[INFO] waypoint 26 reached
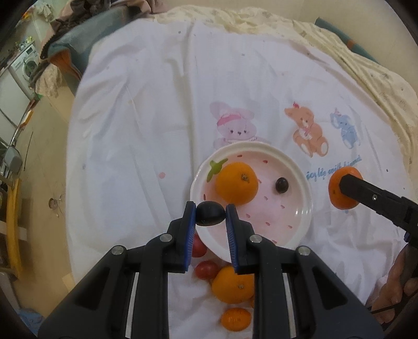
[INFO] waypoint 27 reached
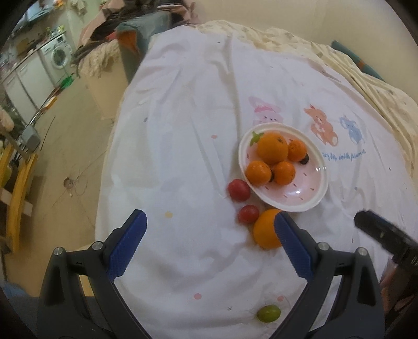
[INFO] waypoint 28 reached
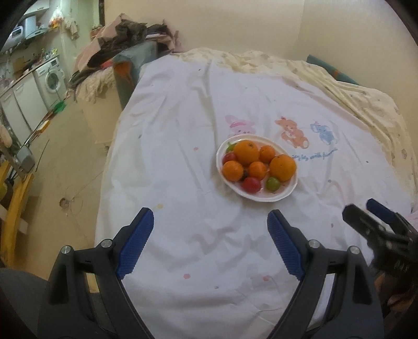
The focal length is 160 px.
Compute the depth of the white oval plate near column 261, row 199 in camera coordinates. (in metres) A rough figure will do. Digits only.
0.30

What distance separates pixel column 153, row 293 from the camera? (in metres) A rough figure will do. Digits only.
0.17

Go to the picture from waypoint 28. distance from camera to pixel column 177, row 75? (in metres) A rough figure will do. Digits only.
0.63

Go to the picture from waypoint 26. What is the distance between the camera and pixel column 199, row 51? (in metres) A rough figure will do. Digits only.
0.37

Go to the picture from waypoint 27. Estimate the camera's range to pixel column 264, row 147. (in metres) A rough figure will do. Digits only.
0.28

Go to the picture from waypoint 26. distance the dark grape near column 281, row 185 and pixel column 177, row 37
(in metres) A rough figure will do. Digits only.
0.55

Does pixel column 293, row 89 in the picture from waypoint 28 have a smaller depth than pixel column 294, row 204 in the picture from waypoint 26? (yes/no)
no

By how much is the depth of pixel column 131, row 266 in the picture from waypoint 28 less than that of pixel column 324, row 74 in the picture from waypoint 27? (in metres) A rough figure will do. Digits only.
0.50

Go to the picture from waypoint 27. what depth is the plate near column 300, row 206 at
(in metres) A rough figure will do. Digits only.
0.24

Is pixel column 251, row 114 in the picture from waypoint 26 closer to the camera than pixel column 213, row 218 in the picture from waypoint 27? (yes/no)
no

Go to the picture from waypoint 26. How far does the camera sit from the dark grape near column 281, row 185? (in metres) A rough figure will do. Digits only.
0.25

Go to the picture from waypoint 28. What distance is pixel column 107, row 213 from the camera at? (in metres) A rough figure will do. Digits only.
0.25

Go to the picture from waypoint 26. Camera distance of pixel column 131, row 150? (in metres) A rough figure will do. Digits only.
0.25

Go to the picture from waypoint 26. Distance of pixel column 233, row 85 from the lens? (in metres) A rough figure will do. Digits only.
0.34

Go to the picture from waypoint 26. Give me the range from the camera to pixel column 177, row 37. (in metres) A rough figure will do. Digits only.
0.41

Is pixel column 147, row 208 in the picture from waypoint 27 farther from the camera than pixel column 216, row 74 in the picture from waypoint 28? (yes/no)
no

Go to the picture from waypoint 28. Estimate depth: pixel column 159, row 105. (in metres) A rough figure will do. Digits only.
0.46

